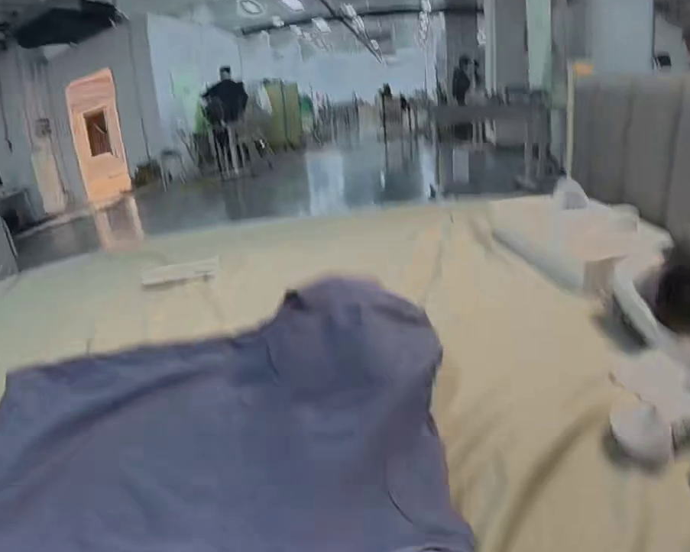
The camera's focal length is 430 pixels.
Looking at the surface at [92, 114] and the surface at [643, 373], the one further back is the surface at [92, 114].
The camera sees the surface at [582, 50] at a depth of 311 cm.
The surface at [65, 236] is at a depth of 486 cm.
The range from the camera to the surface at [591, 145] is 90 cm.
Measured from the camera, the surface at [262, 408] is 42 cm away.
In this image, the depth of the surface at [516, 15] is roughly 496 cm.
